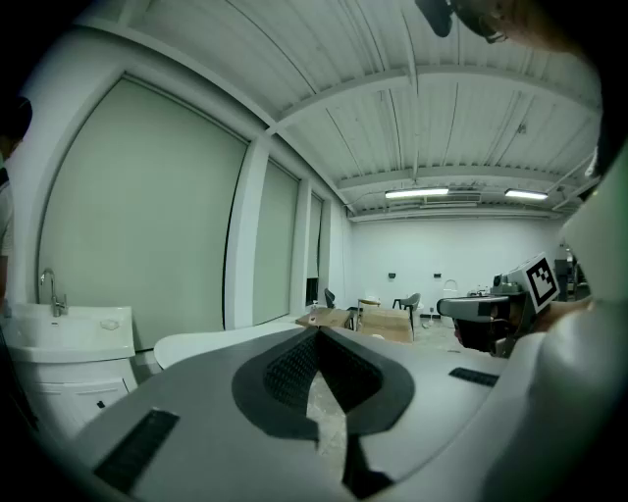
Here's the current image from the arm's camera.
> Compare the depth of the spot at pixel (429, 245) and the spot at pixel (426, 323); which is closer to the camera?
A. the spot at pixel (426, 323) B. the spot at pixel (429, 245)
A
> What's nearer the camera in this picture, the spot at pixel (290, 282) or the spot at pixel (445, 209)?
A. the spot at pixel (445, 209) B. the spot at pixel (290, 282)
B
> The spot at pixel (340, 185) or the spot at pixel (297, 185), farther from camera?
A. the spot at pixel (340, 185) B. the spot at pixel (297, 185)
A
> I want to know how far the spot at pixel (429, 245) is from the spot at pixel (445, 209).
A. 4.2 m B. 2.0 m C. 1.0 m D. 8.9 m
C
> Camera-to-spot at pixel (414, 316) range?
A. 19.3 m B. 2.6 m C. 5.0 m D. 9.9 m
B
